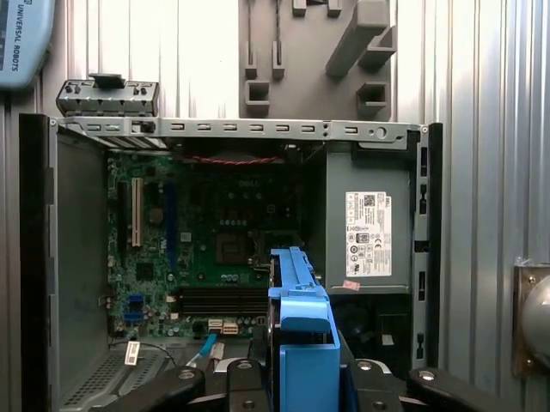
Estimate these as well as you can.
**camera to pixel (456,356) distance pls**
around 482 mm

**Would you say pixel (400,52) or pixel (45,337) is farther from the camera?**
pixel (400,52)

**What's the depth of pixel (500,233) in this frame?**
around 482 mm

